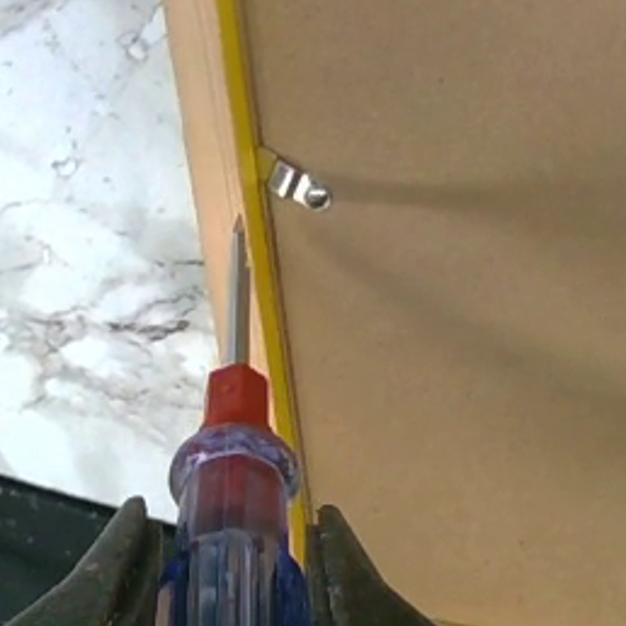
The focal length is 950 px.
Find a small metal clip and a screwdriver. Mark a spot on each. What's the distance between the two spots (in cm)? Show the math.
Small metal clip: at (299, 185), depth ≈ 23.2 cm
Screwdriver: at (229, 615), depth ≈ 11.6 cm
Difference in the image plane ≈ 8.0 cm
Depth difference = 23.2 − 11.6 = 11.6 cm
Distance = √(difference in the image plane² + depth difference²) = √(8.0² + 11.6²) = 14.1 cm
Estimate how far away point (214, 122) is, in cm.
23.4
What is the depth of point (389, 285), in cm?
23.0
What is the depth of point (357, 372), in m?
0.24
